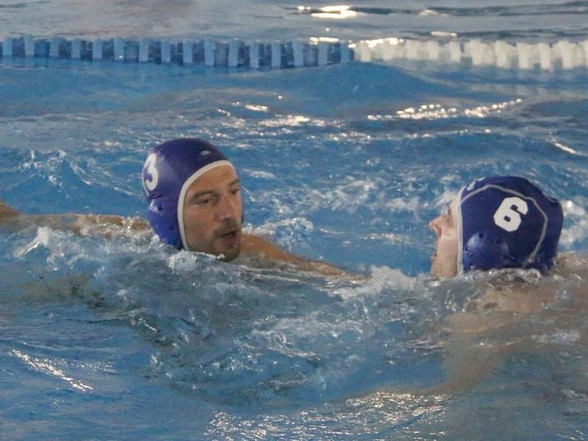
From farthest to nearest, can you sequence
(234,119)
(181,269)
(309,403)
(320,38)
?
1. (320,38)
2. (234,119)
3. (181,269)
4. (309,403)

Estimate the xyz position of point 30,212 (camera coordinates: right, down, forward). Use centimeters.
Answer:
(-111, -3, 975)

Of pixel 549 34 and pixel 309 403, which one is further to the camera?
pixel 549 34

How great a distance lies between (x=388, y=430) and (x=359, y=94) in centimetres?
745

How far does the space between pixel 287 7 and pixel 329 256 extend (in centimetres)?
877

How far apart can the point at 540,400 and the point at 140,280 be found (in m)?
1.68

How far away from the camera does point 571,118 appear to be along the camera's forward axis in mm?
11946

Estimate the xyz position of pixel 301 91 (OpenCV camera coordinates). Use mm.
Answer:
(41, -716, 12941)

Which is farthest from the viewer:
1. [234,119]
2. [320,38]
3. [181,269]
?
[320,38]

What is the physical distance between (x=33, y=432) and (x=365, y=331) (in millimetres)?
1335

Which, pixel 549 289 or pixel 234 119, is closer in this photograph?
pixel 549 289

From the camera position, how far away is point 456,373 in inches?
240

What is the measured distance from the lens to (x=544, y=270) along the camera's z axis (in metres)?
6.50

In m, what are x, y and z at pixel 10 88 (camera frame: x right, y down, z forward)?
(-1.57, -0.73, 12.90)

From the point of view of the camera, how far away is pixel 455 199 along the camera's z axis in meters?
6.62

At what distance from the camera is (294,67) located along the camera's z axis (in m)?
14.1

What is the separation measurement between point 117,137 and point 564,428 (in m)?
5.83

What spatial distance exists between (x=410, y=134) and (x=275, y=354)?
17.0ft

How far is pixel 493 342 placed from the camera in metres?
6.24

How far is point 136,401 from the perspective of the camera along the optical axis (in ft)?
19.5

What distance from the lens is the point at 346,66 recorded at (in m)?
13.7

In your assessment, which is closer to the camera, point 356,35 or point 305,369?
point 305,369

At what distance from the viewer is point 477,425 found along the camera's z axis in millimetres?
5533
